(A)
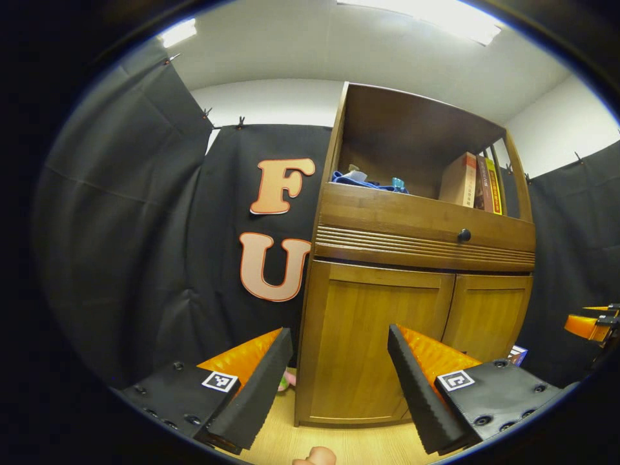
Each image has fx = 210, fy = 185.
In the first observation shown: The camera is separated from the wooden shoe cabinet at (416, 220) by 0.333 m.
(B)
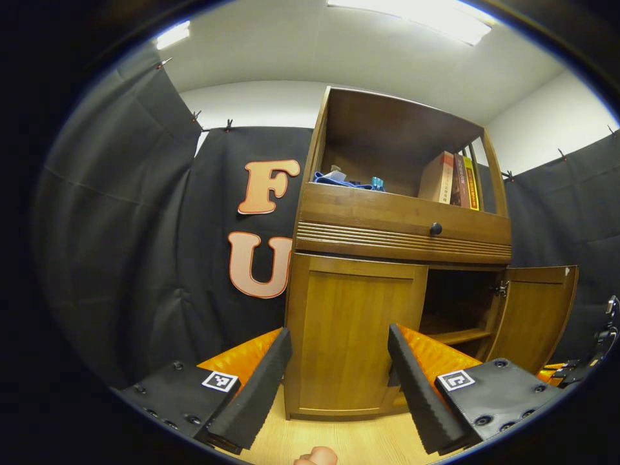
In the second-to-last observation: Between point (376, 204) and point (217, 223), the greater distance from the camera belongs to point (217, 223).
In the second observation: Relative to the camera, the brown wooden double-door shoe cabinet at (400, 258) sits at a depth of 0.363 m.
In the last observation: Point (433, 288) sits 0.652 m from the camera.
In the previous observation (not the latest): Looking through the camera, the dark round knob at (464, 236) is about 0.305 m away.
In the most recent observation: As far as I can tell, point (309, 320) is 0.362 m from the camera.
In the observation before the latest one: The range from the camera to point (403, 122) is 0.584 m.
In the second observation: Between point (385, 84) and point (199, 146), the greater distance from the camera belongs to point (385, 84).
